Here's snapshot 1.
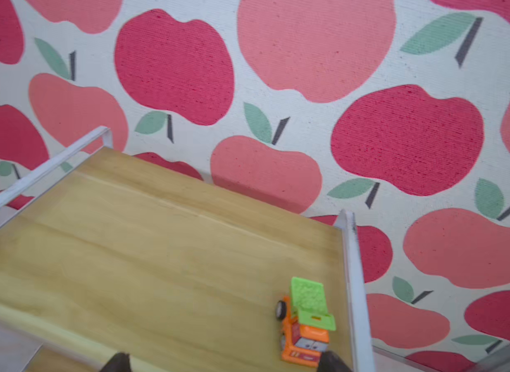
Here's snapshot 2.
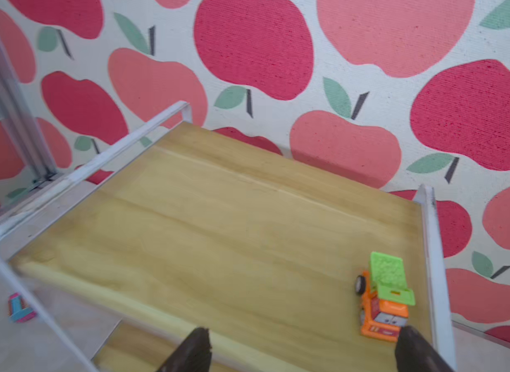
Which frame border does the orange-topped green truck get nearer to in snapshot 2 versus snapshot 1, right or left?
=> right
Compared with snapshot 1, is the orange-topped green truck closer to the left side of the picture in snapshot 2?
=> no
